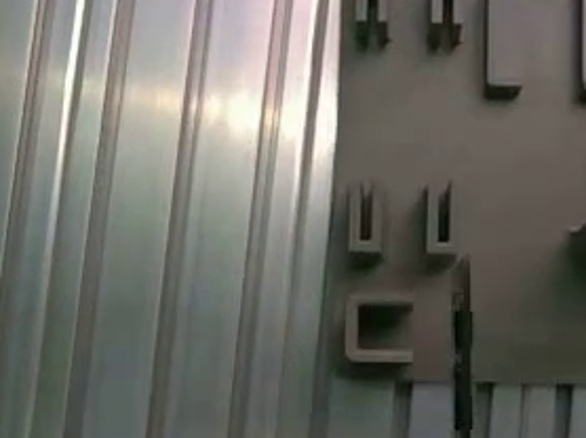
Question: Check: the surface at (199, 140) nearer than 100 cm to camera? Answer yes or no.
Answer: yes

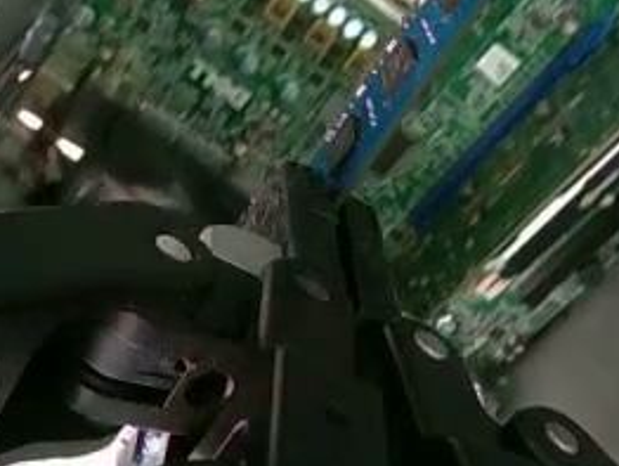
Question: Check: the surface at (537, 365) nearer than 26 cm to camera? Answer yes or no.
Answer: no

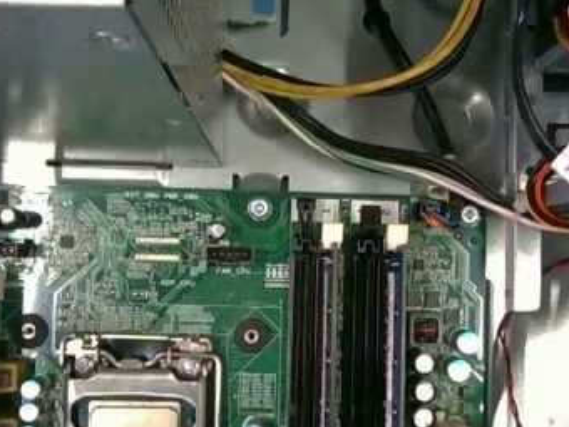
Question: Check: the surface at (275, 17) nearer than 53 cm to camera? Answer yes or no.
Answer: yes

